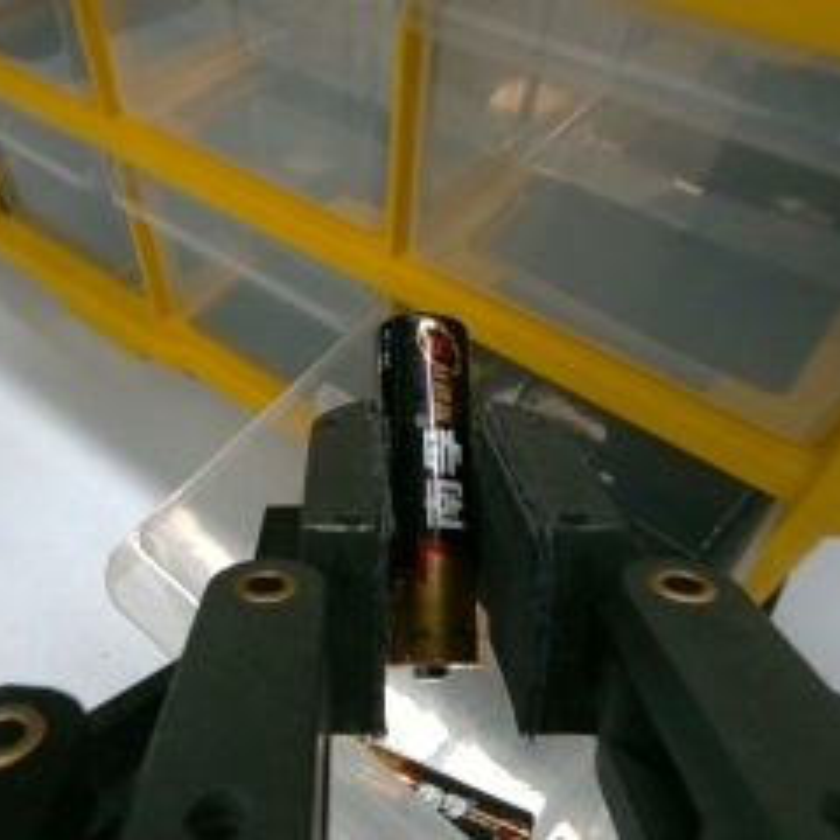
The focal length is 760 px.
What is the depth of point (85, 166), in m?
0.277
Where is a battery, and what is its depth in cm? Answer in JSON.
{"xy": [421, 341], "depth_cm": 9.5}
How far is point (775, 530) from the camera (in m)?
0.178
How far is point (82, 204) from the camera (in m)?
0.321
